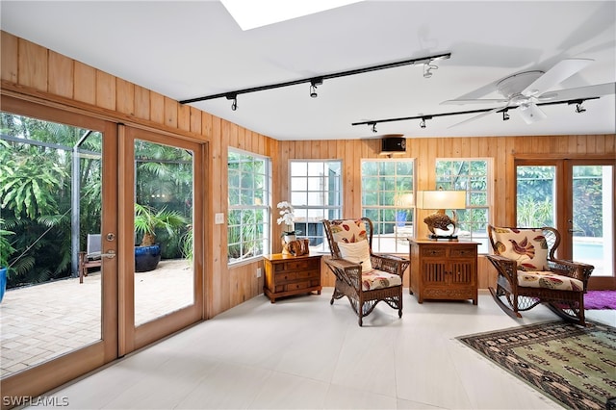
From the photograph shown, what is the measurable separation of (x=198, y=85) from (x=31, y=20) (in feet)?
3.51

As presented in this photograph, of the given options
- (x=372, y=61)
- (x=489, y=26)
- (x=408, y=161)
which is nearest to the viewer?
(x=489, y=26)

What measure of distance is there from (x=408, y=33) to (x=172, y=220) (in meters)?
2.63

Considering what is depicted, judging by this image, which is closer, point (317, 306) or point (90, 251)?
point (90, 251)

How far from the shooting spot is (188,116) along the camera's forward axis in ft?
9.87

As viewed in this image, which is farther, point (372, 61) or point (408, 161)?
point (408, 161)

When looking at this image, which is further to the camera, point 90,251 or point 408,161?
point 408,161

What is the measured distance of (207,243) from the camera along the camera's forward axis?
322 cm

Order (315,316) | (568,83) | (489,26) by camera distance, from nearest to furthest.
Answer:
(489,26)
(568,83)
(315,316)

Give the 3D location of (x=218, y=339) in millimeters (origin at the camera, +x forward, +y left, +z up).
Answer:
(2713, 837, -1262)

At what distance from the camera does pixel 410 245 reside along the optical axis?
13.7 feet

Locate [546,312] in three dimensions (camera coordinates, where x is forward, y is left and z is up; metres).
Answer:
(3.42, -2.82, -1.27)

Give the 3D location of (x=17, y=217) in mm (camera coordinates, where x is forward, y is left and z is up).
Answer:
(1896, 1907, -79)

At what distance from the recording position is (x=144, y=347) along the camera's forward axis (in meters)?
2.53

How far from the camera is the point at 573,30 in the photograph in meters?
1.66

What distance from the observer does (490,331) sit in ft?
9.44

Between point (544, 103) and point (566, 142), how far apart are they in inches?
82.2

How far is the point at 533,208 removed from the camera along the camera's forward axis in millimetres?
4371

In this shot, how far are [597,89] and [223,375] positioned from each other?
3.31 meters

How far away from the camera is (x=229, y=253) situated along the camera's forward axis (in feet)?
12.0

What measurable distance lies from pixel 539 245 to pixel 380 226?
1.98 meters

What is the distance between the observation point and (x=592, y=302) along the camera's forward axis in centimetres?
369

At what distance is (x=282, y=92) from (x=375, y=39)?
44.2 inches
